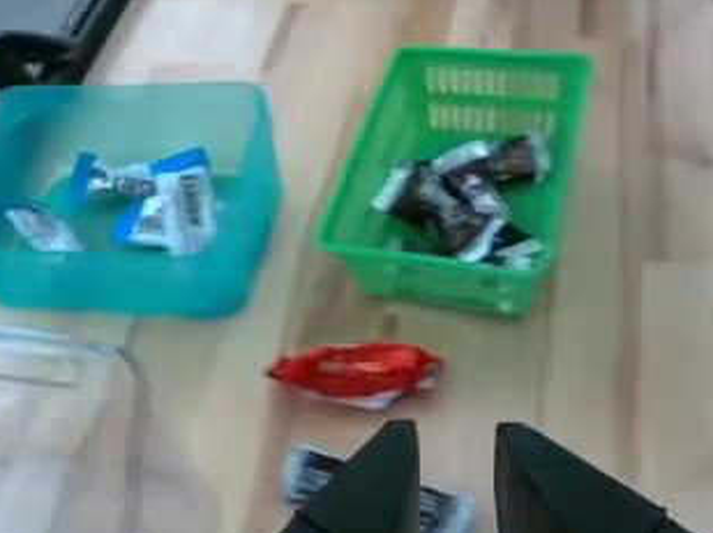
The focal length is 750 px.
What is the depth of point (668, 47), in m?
0.479
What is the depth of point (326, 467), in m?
0.344
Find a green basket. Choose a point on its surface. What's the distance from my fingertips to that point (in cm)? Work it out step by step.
Where the fingertips would meet: at (459, 453), depth ≈ 11.0 cm
Green basket: at (458, 95), depth ≈ 44.2 cm
Forward = object depth − fingertip depth = 44.2 − 11.0 = 33.2 cm
Right of the fingertips ≈ 3.0 cm
Down from the fingertips ≈ -15.3 cm
Total distance = √(forward² + right² + down²) = √(33.2² + 3.0² + (-15.3)²) = 36.7 cm
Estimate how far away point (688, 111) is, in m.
0.445
